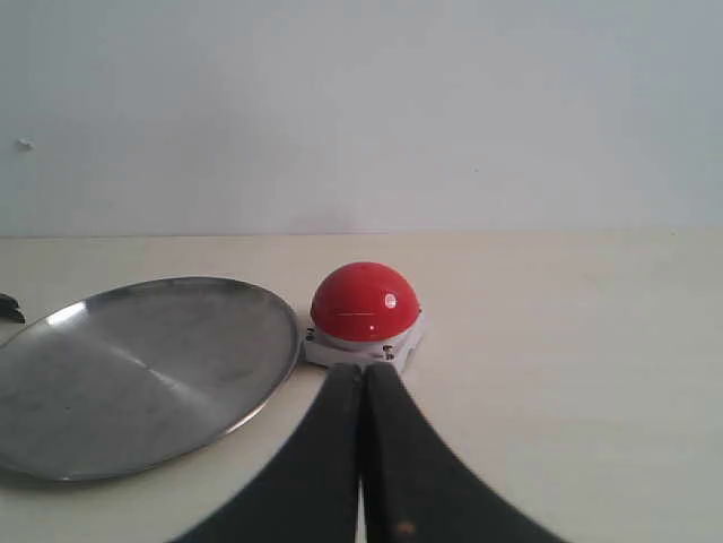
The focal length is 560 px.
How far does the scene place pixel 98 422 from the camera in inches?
16.73

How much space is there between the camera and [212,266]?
664mm

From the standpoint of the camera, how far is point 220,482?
14.45 inches

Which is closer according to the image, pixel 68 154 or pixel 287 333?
pixel 287 333

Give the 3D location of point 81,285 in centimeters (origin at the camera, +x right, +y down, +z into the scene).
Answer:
(-31.3, 4.0, 63.4)

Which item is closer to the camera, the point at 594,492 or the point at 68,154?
the point at 594,492

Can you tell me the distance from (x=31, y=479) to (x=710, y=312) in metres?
0.579

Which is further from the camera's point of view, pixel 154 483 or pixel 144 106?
pixel 144 106

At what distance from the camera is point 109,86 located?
66.0 centimetres

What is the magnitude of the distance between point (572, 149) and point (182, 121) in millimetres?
464

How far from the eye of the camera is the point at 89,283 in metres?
0.639

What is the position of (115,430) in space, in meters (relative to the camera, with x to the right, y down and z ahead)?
(-0.181, 0.133, 0.416)

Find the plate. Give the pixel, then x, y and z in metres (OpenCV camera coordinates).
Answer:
[261, 396], at (-0.076, 0.113, 0.434)

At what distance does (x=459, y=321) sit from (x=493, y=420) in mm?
133

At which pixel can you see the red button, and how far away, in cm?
(364, 301), 45.1 cm

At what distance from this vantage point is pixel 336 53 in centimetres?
62.2

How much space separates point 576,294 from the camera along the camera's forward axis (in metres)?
0.567

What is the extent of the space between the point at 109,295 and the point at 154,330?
0.254ft

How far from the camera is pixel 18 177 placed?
72.8 cm
